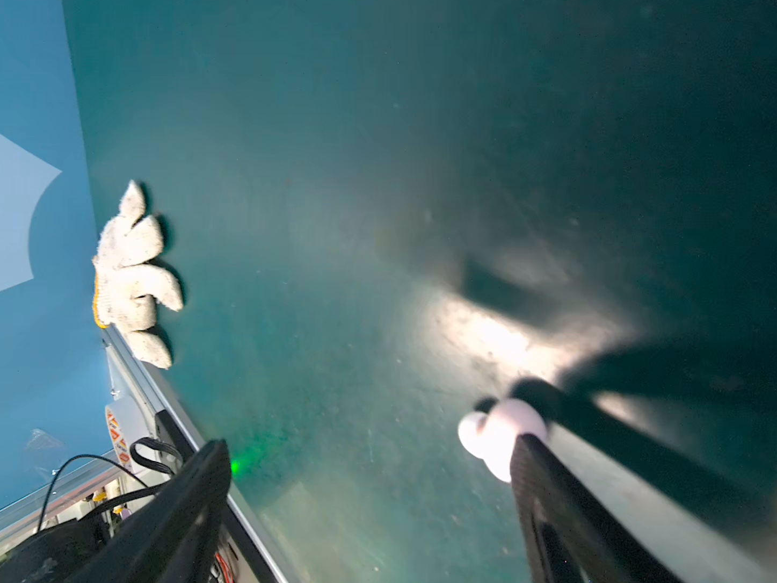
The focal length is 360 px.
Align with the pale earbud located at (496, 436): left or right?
Right, judging by the image.
